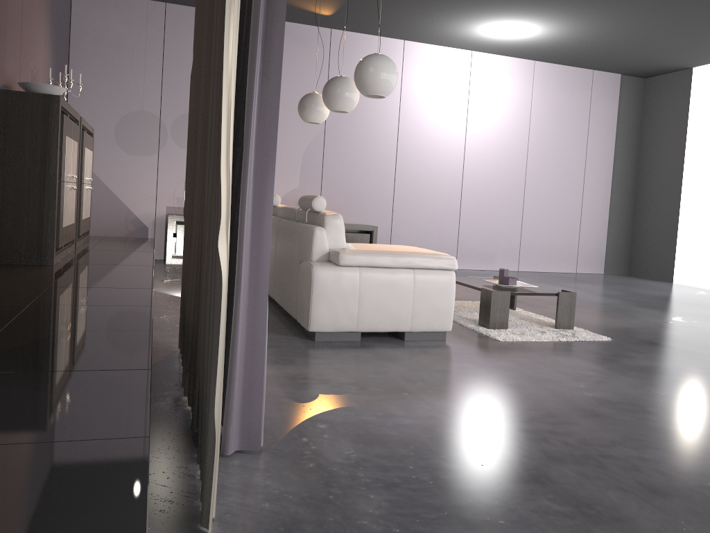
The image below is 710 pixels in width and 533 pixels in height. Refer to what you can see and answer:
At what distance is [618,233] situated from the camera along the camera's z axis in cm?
937

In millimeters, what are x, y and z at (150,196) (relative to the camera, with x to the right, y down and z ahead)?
(-2405, -471, 7233)

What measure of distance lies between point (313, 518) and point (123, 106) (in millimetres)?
6440

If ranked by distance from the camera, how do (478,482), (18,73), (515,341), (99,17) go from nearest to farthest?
(478,482) → (515,341) → (18,73) → (99,17)

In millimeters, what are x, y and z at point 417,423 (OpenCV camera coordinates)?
(237, 714, 2341)

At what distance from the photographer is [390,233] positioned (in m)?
8.20

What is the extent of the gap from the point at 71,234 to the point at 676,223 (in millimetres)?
7794

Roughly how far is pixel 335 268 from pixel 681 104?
23.7 feet

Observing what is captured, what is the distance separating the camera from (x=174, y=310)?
14.0 ft

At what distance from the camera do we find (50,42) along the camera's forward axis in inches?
226

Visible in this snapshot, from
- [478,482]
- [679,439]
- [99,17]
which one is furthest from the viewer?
[99,17]

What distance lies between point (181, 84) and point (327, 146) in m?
1.92

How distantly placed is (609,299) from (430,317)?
3415 mm

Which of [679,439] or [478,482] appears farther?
[679,439]

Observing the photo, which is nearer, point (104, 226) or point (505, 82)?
point (104, 226)

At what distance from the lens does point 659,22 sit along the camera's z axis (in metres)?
6.69

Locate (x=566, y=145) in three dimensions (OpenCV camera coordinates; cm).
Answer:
(308, -132, 895)

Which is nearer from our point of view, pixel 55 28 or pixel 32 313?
pixel 32 313

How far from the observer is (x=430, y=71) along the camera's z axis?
26.9ft

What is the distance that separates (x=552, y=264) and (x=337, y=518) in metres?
7.98

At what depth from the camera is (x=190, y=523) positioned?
1.53 m

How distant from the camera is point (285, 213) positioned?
4.92 metres

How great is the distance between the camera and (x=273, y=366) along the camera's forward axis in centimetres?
301
